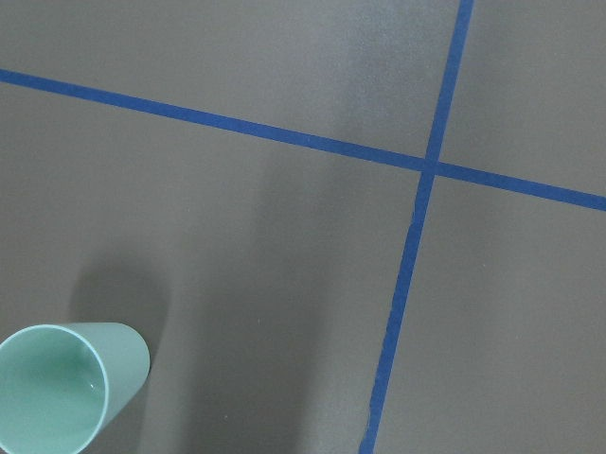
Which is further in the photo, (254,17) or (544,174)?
(254,17)

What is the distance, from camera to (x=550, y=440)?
30.8cm

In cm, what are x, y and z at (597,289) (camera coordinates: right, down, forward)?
(21.2, 4.7, 31.4)

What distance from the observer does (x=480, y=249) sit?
0.32 metres

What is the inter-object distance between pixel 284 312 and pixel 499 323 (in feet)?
0.51

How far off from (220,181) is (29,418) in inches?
7.77

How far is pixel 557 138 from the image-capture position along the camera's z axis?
12.75 inches

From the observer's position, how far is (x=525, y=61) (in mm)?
329

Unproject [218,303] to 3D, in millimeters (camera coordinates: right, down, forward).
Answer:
(-64, 58, 328)

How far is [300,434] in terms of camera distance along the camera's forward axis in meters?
0.32

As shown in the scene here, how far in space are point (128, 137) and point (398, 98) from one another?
0.694 ft

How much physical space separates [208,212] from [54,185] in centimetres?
12.5

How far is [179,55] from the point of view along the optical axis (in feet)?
1.13

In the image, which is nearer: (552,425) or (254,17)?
(552,425)

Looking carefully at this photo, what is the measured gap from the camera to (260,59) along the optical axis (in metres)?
0.34

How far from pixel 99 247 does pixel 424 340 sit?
255 millimetres

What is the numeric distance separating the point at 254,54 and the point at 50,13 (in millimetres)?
172

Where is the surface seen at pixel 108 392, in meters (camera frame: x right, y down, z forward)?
(-0.109, 0.094, 0.244)

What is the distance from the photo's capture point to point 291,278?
327 mm

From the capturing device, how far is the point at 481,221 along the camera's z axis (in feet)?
1.06

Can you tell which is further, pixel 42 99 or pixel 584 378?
pixel 42 99
